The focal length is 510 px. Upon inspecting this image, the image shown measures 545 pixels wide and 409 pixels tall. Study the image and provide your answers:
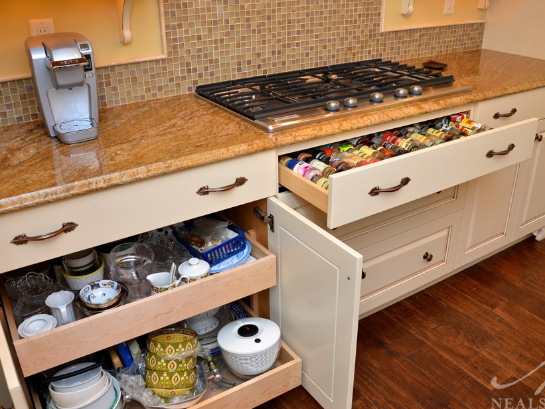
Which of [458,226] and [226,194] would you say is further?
[458,226]

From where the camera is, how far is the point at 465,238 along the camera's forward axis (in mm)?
2069

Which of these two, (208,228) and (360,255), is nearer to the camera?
(360,255)

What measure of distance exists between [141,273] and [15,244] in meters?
0.39

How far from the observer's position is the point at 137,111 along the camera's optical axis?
1.67 m

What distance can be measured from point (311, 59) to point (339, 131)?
2.36 ft

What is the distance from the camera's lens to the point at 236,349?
144cm

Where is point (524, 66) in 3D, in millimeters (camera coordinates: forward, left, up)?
(2234, -1112, 612)

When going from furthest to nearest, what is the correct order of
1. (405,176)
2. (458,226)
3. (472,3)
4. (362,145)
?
(472,3), (458,226), (362,145), (405,176)

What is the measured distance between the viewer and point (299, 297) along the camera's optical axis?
1450 millimetres

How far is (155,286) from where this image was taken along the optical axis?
138 centimetres

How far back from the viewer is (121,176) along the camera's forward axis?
1.21 meters

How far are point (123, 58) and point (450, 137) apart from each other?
3.66 ft

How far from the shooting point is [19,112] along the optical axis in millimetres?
1576

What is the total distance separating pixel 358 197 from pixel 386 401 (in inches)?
28.7

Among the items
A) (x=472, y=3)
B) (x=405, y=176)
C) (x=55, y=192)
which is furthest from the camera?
(x=472, y=3)

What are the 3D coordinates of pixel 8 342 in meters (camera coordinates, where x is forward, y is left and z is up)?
(1.29, 0.67, -0.35)

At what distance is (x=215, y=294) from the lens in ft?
4.56

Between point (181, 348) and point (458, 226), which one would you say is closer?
point (181, 348)

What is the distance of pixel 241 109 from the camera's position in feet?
5.15

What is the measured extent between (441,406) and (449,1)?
72.8 inches

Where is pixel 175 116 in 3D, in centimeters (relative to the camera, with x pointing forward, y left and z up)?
(161, 31, 28)

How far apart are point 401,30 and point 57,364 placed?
1967mm
